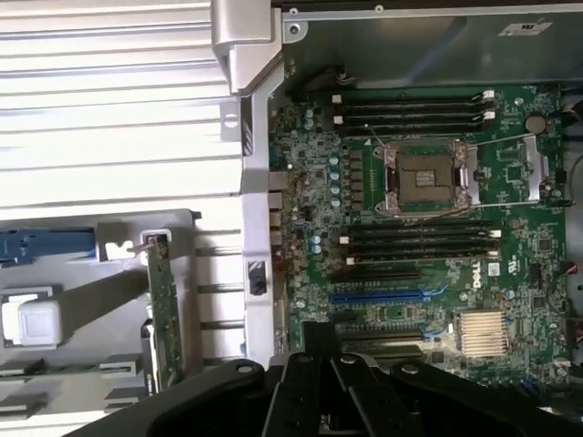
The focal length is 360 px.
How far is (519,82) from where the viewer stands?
13.83 inches

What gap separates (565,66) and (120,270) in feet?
1.539

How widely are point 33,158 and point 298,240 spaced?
29.7 centimetres

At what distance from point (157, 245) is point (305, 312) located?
0.157m

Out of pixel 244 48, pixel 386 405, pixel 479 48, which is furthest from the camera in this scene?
pixel 479 48

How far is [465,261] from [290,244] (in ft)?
0.579

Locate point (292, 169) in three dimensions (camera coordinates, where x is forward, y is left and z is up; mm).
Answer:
(356, -2, 52)

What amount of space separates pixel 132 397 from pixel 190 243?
163 mm

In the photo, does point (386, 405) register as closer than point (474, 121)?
Yes

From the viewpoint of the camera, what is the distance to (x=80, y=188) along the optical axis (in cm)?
38.1

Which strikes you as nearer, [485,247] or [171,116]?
[485,247]

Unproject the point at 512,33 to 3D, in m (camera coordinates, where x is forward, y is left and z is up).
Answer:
(0.255, -0.159, 0.136)

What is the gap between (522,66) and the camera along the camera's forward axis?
0.314 metres

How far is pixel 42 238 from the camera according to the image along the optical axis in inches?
10.48

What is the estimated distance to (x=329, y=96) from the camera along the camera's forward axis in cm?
35.3

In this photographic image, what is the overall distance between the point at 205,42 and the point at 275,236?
21.9 cm

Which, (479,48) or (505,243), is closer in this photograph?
(479,48)

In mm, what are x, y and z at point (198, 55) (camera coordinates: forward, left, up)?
(376, 98, 177)

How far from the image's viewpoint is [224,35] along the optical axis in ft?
0.681

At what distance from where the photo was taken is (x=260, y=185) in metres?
0.212

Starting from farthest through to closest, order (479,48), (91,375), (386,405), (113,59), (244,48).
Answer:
(113,59) → (91,375) → (479,48) → (244,48) → (386,405)

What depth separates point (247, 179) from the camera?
216 mm

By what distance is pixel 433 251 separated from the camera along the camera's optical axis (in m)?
0.354
